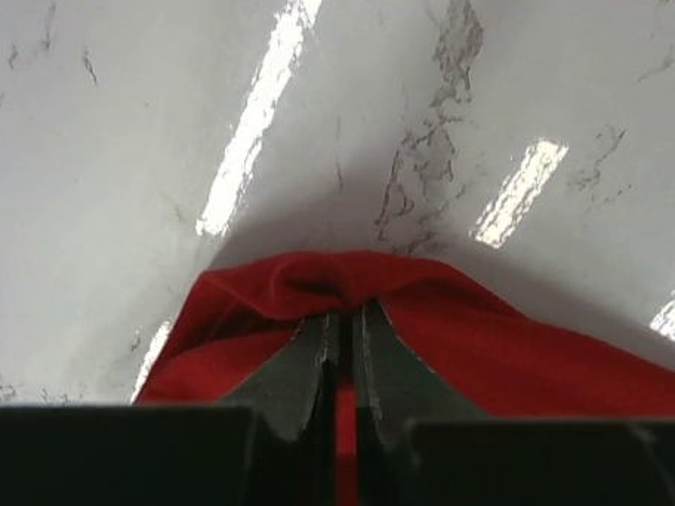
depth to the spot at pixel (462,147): 6.0 inches.
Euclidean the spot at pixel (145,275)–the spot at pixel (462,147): 4.1 inches.
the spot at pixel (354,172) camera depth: 6.3 inches.
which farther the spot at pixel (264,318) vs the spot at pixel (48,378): The spot at pixel (48,378).
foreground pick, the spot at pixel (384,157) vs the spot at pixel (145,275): The spot at pixel (384,157).
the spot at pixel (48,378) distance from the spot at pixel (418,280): 5.5 inches.
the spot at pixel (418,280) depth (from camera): 6.4 inches.
